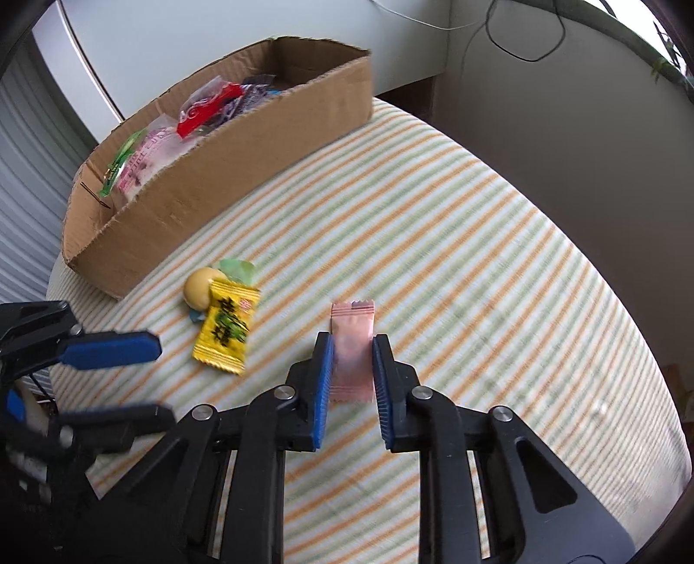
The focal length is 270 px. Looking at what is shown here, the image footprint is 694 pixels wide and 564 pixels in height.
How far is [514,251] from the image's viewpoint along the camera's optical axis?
13.9 centimetres

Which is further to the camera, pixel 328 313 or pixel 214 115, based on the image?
pixel 214 115

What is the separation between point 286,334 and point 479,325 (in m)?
0.099

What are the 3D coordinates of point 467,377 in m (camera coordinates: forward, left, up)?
(0.115, -0.058, -0.049)

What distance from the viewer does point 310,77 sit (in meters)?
0.214

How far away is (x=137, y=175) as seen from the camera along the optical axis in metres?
0.150

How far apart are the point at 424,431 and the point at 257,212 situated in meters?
0.157

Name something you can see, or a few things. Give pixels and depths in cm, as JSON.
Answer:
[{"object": "striped tabletop", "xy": [476, 260], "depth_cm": 13.9}, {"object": "pink candy packet", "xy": [353, 352], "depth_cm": 11.6}, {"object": "cardboard box", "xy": [242, 142], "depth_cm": 13.3}]

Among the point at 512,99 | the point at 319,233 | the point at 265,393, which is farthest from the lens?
the point at 512,99

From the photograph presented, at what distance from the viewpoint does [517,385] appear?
0.358 ft

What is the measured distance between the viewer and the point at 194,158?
11.7cm

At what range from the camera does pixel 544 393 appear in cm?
10.4

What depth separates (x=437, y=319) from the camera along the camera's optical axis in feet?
0.421

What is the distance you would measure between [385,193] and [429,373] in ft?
0.356

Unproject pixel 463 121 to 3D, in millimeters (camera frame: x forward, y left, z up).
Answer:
(524, -274, 370)

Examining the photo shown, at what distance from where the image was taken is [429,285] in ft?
0.445

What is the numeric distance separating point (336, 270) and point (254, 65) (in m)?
0.264
